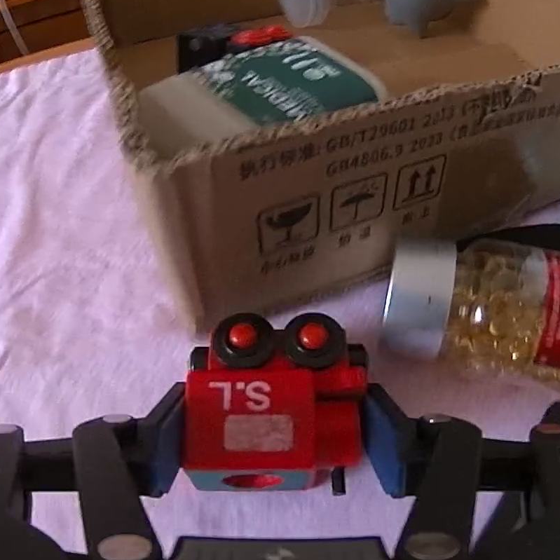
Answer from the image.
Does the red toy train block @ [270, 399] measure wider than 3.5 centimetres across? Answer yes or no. yes
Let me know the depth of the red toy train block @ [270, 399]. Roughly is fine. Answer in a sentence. In this image, the depth of the red toy train block @ [270, 399] is roughly 13 centimetres.
